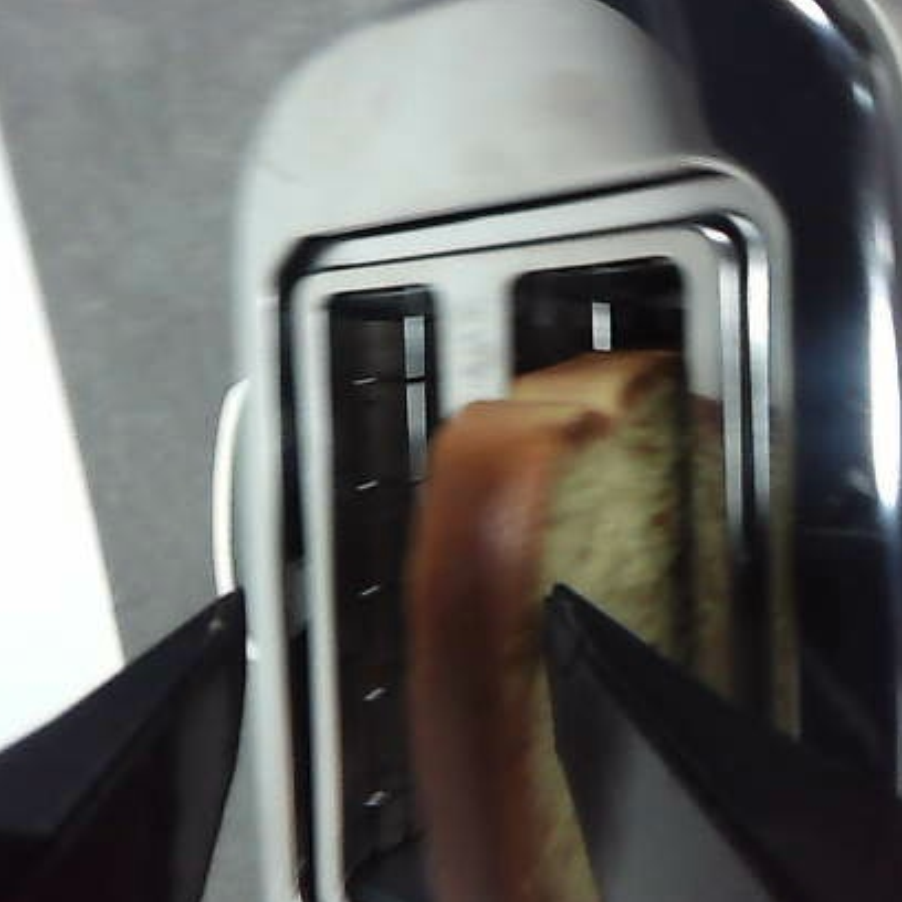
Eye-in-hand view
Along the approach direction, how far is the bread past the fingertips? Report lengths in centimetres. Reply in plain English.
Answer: Along the gripper's pointing direction, the bread lies ahead of the fingertips by 2.4 centimeters.
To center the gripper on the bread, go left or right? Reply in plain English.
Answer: The bread lies to the gripper's right.
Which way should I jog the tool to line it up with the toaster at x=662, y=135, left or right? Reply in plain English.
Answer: From the hand's current position, the toaster at x=662, y=135 is to the right.
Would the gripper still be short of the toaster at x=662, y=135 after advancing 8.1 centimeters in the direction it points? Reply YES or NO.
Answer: NO.
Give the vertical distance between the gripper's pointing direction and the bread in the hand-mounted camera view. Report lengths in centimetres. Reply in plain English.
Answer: The TCP, moving up or down in the tool frame to center on the bread, needs to go 1.3 centimeters up.
